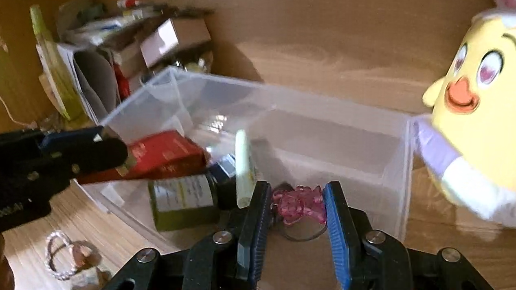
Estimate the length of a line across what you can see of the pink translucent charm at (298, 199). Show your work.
True span ≈ 1.9 cm
Edges: (298, 185), (299, 220)
Span in the image = √((299 - 298)² + (220 - 185)²) = 35 px
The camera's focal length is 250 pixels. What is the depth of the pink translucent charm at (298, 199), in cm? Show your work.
Depth = focal length × true span / span in the image = 250 × 1.9 / 35 = 13.6 cm
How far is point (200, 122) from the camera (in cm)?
29.3
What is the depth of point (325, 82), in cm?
32.3
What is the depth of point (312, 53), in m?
0.30
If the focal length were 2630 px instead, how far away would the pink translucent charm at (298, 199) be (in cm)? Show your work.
Depth = focal length × true span / span in the image = 2630 × 1.9 / 35 = 142.8 cm
